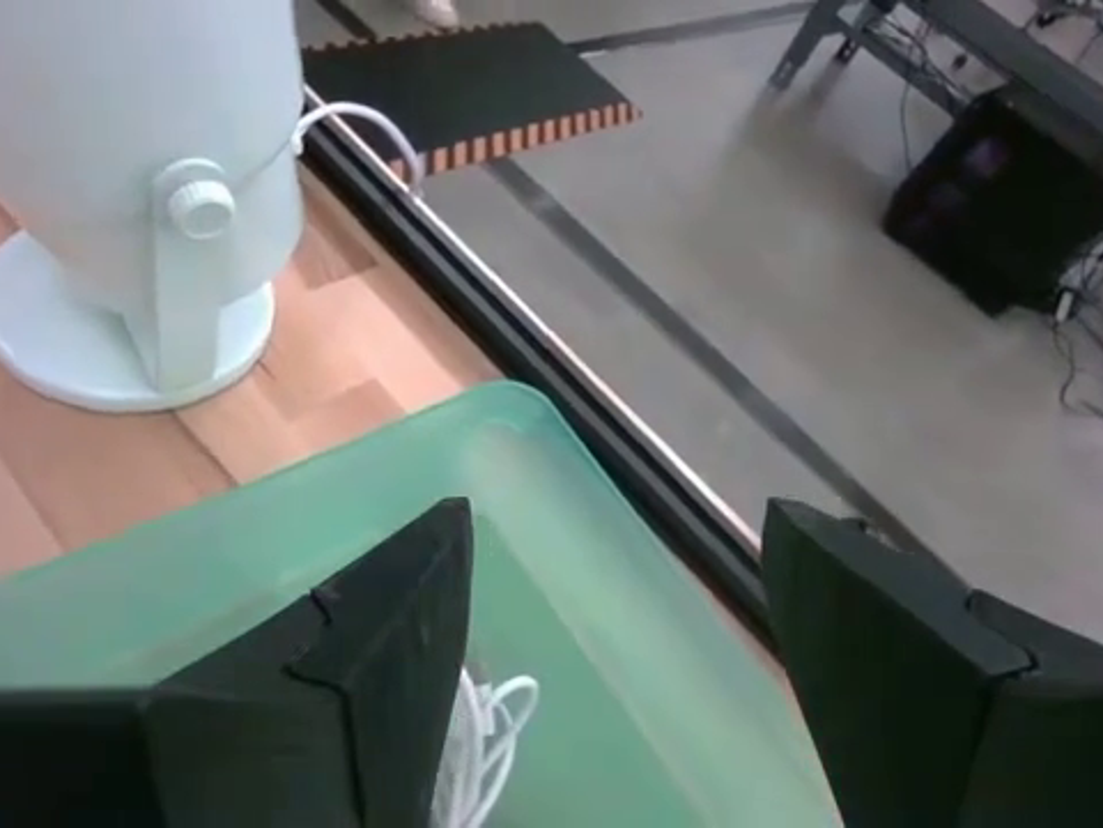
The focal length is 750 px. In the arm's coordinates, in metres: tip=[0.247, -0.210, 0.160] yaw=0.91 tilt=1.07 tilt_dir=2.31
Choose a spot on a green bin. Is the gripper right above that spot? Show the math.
Green bin: pixel (589, 497)
Spot straight below the gripper: (428, 795)
Offset right in the picture: about 0.039 m
Offset up in the picture: about 0.088 m
Picture right, in the arm's axes = (cos(yaw), sin(yaw)) = (cos(0.91), sin(0.91)) = (0.614, 0.790)
Picture up, in the arm's axes = (-sin(yaw), cos(yaw)) = (-0.790, 0.614)
Move = offset right * picture right + offset up * picture up = 0.039 * (0.614, 0.790) + 0.088 * (-0.790, 0.614) = (-0.046, 0.085) m
New position = tip + move = (0.247, -0.210) + (-0.046, 0.085) = (0.201, -0.125) m
Length of the move = sqrt((-0.046)^2 + 0.085^2) = 0.097 m
Lined up (within 0.02 m)? 0.097 >= 0.02, so no
